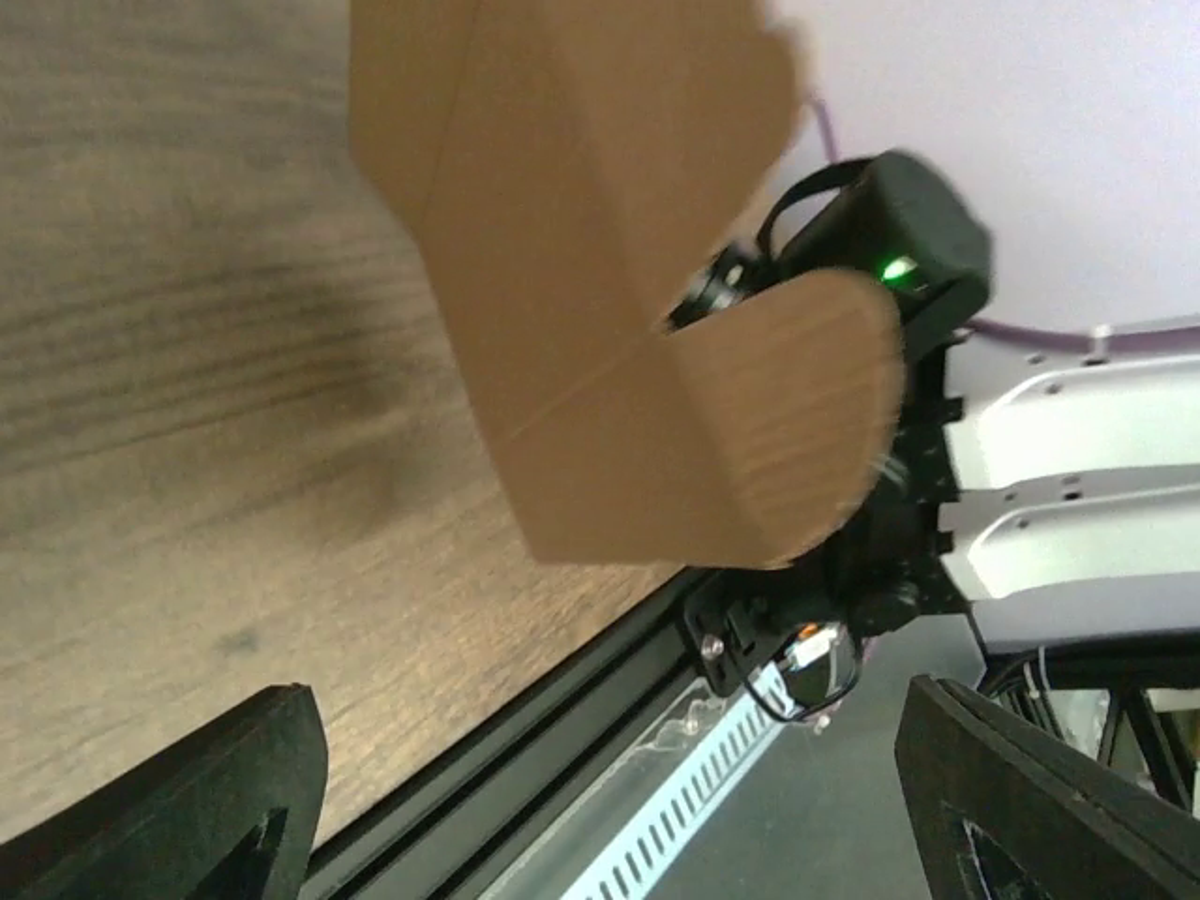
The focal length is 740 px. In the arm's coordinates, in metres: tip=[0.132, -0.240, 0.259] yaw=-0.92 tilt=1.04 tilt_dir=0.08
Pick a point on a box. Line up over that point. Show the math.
Box: at (672, 117)
Going straight down, the gripper lands at: (150, 739)
Offset right in the picture ~ 0.006 m
Offset up in the picture ~ 0.101 m
Picture right, in the arm's axes = (cos(yaw), sin(yaw)) = (cos(-0.92), sin(-0.92)) = (0.606, -0.796)
Picture up, in the arm's axes = (-sin(yaw), cos(yaw)) = (0.796, 0.606)
Move = offset right * picture right + offset up * picture up = 0.006 * (0.606, -0.796) + 0.101 * (0.796, 0.606) = (0.084, 0.056) m
New position = tip + move = (0.132, -0.240) + (0.084, 0.056) = (0.216, -0.184) m
Distance to move = sqrt(0.084**2 + 0.056**2) = 0.101 m
Lined up already (within 0.02 m)? 0.101 >= 0.02, so no
